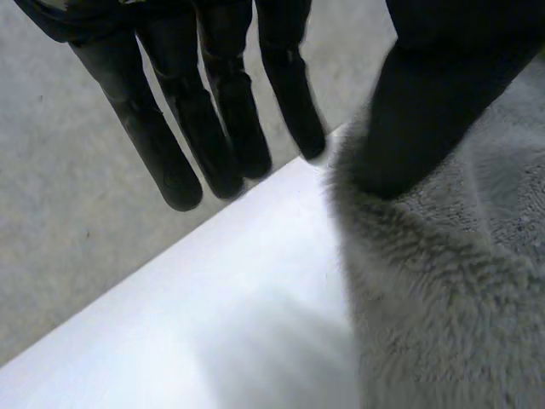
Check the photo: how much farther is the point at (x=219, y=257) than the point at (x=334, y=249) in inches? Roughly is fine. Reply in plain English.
Taking the point at (x=334, y=249) as the reference, the point at (x=219, y=257) is farther away by 5 inches.

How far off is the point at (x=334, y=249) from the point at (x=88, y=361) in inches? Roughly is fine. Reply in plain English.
The 3D distance between the point at (x=88, y=361) and the point at (x=334, y=249) comes to 13 inches.

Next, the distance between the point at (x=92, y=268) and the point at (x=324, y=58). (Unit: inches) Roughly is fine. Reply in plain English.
Measured point to point, the point at (x=92, y=268) and the point at (x=324, y=58) are 25 inches apart.

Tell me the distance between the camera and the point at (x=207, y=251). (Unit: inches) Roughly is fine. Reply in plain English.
The camera depth at the point at (x=207, y=251) is 20 inches.

